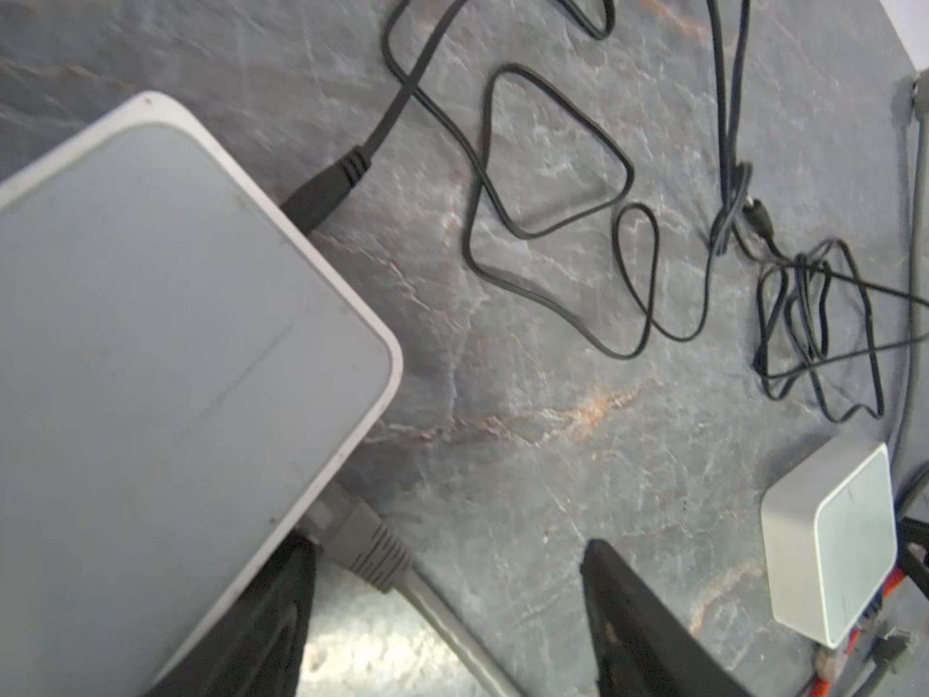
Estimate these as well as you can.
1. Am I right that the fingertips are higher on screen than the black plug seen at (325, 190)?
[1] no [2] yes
[1] no
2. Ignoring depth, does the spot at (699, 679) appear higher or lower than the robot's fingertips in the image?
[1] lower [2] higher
[1] lower
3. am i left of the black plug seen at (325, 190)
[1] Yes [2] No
[2] No
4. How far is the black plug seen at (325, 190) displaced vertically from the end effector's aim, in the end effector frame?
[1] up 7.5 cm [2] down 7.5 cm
[1] up 7.5 cm
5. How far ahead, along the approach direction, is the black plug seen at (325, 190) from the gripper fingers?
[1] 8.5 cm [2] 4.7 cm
[2] 4.7 cm
